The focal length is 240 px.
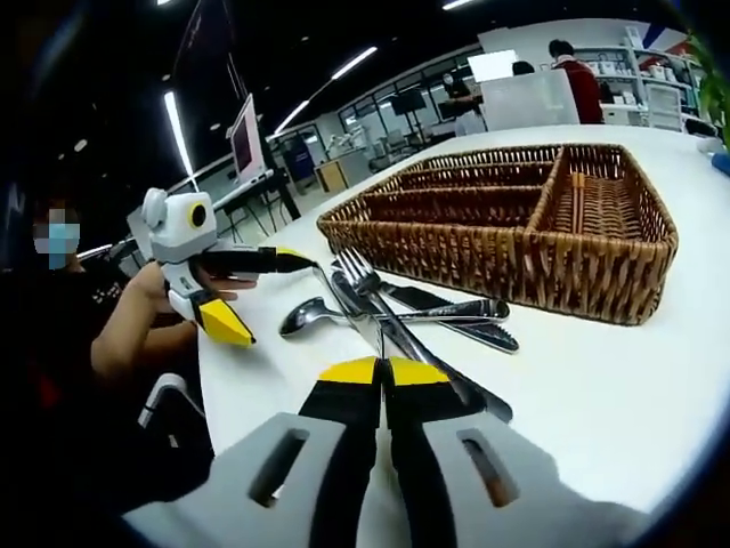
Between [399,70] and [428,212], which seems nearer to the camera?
[428,212]

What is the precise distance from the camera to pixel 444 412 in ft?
0.211

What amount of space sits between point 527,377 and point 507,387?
12 mm

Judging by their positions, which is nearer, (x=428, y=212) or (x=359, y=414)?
(x=359, y=414)

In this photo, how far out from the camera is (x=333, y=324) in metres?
0.191

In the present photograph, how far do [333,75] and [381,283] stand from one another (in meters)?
5.281

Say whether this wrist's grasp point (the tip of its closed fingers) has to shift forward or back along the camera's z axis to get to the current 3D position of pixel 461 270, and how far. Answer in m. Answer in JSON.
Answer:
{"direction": "forward", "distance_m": 0.034}

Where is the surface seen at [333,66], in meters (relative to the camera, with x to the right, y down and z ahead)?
(-0.852, -3.718, 3.613)

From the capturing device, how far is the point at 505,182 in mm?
259

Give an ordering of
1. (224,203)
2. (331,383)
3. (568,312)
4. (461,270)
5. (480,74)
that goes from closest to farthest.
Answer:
1. (331,383)
2. (568,312)
3. (461,270)
4. (224,203)
5. (480,74)

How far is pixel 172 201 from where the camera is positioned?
161 millimetres

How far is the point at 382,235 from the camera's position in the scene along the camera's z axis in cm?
20.8

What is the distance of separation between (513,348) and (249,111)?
78.5cm

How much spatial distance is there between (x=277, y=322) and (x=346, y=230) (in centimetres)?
11.9

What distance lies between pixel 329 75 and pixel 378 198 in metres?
5.204

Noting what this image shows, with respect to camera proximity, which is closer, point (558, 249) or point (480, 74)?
point (558, 249)

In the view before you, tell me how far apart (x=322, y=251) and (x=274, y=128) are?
6.217 m

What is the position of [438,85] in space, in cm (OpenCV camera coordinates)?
(133.4, -371.9, 416.8)

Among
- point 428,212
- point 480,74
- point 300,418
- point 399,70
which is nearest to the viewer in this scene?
point 300,418

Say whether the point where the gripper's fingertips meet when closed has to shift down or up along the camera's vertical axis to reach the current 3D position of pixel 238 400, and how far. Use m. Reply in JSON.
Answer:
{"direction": "down", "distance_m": 0.056}

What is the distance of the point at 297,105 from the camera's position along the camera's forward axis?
4.616 m

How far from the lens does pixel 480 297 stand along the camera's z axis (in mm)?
159

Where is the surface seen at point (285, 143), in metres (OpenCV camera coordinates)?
(-2.336, -2.893, 5.395)

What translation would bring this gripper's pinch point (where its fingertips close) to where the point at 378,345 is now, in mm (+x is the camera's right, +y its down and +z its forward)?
(-11, 5, 28)

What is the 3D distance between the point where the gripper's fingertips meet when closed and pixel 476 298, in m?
0.071

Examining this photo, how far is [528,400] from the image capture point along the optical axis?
0.269ft

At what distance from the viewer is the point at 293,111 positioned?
15.536 ft
